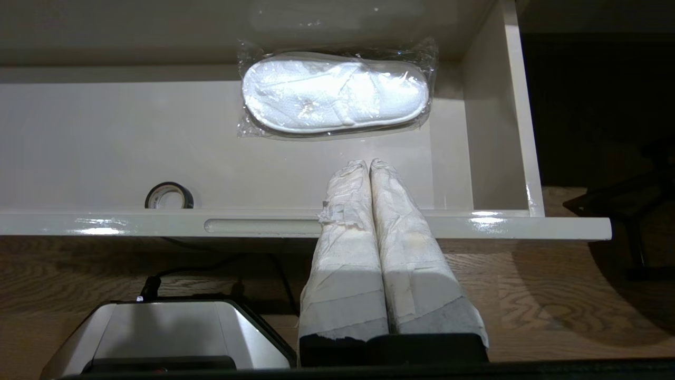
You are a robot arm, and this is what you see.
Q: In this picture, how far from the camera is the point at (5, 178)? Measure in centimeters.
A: 50.7 cm
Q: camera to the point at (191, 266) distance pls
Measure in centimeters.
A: 86.0 cm
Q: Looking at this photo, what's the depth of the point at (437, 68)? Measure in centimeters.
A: 54.4 cm
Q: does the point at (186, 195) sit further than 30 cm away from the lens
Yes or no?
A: Yes
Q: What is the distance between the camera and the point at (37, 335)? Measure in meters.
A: 0.846 m
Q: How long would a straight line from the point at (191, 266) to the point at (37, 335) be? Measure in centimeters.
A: 41.7 cm
